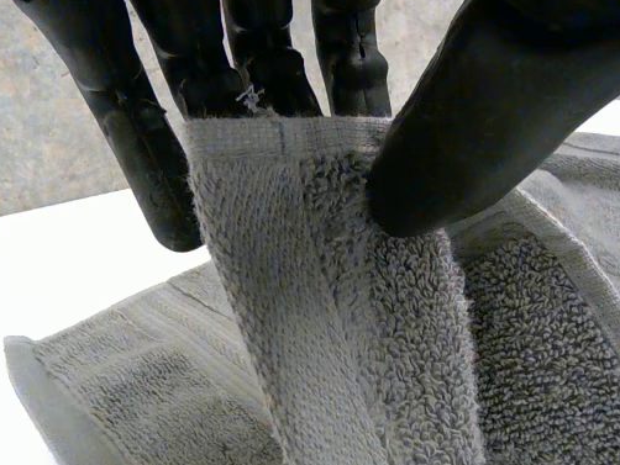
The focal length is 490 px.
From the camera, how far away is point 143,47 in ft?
2.039

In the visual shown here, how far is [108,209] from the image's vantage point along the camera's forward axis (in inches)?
23.38

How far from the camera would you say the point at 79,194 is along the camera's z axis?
2.081 ft

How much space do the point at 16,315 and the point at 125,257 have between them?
0.104 metres

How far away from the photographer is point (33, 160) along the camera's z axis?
0.601 meters

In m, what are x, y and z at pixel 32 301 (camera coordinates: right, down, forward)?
(-0.235, 0.059, 0.415)

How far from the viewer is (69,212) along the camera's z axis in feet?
1.942

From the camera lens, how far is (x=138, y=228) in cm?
53.0

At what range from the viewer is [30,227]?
0.562 metres

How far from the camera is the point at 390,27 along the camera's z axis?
77.6 cm

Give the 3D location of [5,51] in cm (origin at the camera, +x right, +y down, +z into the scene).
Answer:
(-34.4, -20.5, 55.9)

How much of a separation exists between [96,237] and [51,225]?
85 mm

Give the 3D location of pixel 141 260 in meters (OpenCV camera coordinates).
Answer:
(-0.158, 0.027, 0.459)

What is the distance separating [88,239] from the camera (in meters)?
0.516

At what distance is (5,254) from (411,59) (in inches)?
25.69
